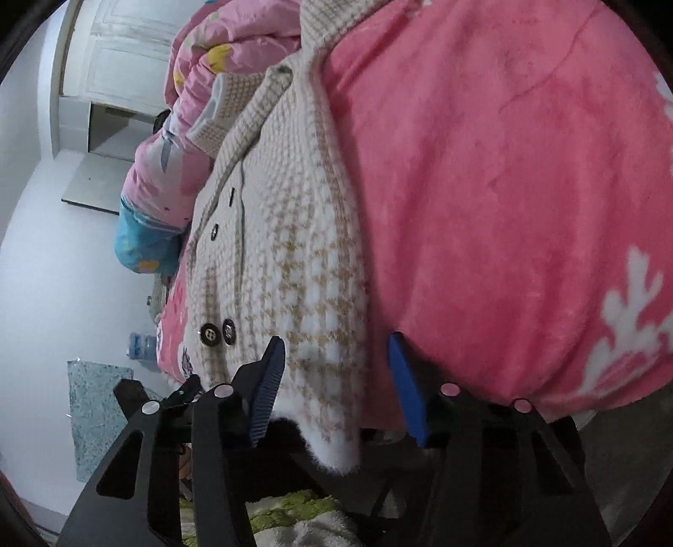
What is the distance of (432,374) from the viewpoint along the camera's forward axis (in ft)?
0.267

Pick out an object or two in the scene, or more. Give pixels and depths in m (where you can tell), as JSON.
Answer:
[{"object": "cardigan", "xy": [295, 261]}, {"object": "clear water bottle", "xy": [141, 345]}, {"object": "crumpled pink quilt", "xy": [210, 84], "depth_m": 0.404}, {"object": "teal speckled mat", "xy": [97, 404]}]

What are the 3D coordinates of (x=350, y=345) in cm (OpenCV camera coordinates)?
(0.8, 3.1, 11.9)

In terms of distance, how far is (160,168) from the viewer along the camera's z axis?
1.778ft

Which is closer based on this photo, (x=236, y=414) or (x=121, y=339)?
(x=236, y=414)

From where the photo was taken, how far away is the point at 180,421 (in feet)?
0.214

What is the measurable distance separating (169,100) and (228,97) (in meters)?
0.475

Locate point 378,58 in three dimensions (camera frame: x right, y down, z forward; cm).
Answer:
(3.5, -17.1, 14.7)

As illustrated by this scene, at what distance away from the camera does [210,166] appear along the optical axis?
59.4 centimetres

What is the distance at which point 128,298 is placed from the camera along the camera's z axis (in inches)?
78.95

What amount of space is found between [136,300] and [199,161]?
228.7 centimetres

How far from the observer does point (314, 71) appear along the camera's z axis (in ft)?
0.678

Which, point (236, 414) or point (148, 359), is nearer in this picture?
point (236, 414)

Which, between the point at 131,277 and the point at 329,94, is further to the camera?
the point at 131,277

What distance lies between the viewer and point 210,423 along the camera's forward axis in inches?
2.39

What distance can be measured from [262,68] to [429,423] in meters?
0.596

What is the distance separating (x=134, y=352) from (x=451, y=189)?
2616mm

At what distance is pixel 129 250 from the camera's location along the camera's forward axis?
0.807 metres
